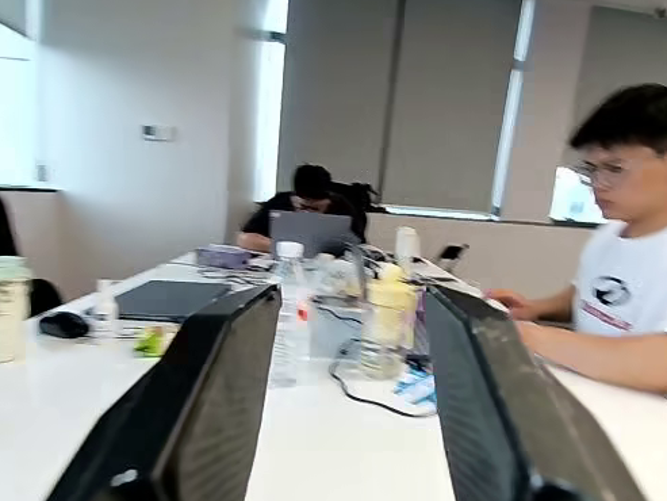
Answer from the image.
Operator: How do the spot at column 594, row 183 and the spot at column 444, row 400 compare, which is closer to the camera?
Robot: the spot at column 444, row 400
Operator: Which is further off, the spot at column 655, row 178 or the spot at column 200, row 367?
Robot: the spot at column 655, row 178
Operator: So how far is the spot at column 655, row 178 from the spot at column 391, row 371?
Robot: approx. 23.5 inches
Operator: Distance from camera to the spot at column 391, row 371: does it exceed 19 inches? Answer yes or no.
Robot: yes
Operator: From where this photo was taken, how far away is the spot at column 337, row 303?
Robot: approx. 42.9 inches
